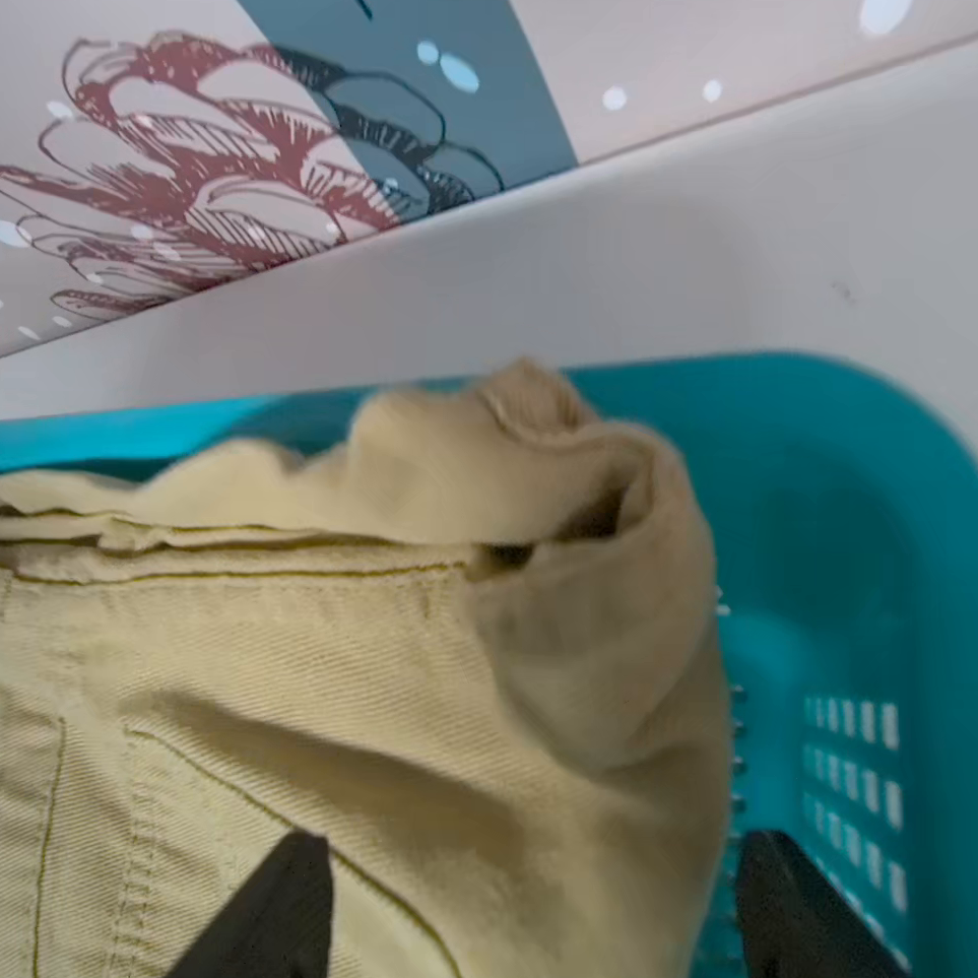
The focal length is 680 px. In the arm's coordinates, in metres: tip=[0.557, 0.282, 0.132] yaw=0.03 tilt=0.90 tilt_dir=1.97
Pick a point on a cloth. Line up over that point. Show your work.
Cloth: at (385, 643)
Spot straight below the gripper: (697, 809)
Gap right in the image ≈ -0.046 m
Gap up in the image ≈ 0.034 m
Image right, in the arm's axes = (cos(yaw), sin(yaw)) = (cos(0.03), sin(0.03)) = (1.000, 0.030)
Image up, in the arm's axes = (-sin(yaw), cos(yaw)) = (-0.030, 1.000)
Move = gap right × image right + gap up × image up = -0.046 × (1.000, 0.030) + 0.034 × (-0.030, 1.000) = (-0.047, 0.033) m
New position = tip + move = (0.557, 0.282) + (-0.047, 0.033) = (0.510, 0.315) m
Length of the move = √((-0.047)² + 0.033²) = 0.057 m
Already lined up (within 0.02 m)? 0.057 ≥ 0.02, so no
